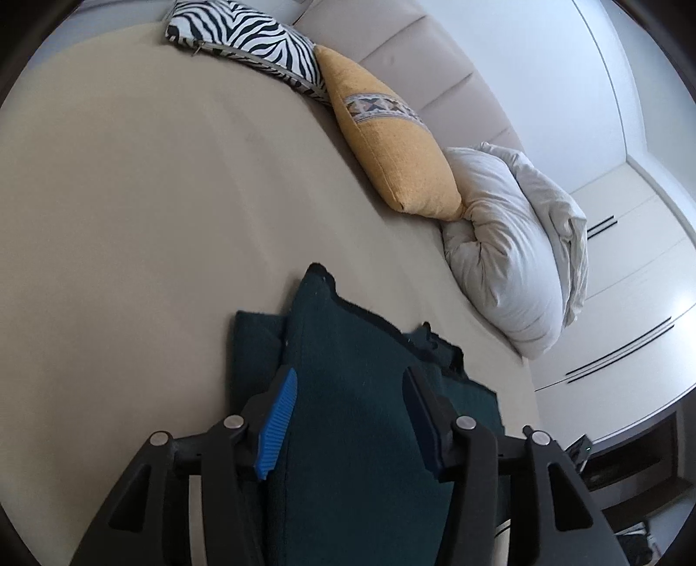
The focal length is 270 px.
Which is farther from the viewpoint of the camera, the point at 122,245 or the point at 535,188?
the point at 535,188

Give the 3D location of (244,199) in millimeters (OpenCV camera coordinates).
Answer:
(-84, -80, 194)

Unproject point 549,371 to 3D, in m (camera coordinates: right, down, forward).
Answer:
(1.355, 0.493, 1.364)

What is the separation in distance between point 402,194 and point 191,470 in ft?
1.211

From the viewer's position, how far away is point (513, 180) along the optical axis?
1.800 feet

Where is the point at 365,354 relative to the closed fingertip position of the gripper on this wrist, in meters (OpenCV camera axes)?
(0.014, 0.010, 0.079)

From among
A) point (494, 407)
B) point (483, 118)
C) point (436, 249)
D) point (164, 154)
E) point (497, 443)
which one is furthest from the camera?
point (483, 118)

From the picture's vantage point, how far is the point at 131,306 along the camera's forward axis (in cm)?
10.5

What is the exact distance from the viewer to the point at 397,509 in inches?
6.08

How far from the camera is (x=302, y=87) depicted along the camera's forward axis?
0.385 meters

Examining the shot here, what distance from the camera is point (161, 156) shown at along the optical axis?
142 mm

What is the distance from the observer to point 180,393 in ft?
0.359

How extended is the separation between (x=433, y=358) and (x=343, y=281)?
14.8 cm

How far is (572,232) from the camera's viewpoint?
1.463 ft

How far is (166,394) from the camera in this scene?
10.4cm

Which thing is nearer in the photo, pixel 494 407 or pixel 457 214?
pixel 494 407

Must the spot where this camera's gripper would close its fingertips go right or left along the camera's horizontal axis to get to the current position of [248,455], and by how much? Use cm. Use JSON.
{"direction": "left", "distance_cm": 2.9}

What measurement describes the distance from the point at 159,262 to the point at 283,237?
0.107 metres

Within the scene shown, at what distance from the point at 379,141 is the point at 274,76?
238mm

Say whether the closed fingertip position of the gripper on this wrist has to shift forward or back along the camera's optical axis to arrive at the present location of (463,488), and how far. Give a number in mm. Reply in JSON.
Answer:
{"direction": "back", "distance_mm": 82}

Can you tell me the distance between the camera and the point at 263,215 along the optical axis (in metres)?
0.203

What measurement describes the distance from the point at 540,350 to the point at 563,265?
33.5cm

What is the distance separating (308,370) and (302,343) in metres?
0.018

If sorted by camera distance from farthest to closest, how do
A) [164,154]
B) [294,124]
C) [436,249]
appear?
[436,249] → [294,124] → [164,154]

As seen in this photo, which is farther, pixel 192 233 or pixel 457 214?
pixel 457 214

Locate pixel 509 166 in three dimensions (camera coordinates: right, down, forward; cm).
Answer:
(46.1, -37.7, 59.1)

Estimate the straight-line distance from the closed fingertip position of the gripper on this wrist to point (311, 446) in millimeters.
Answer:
60
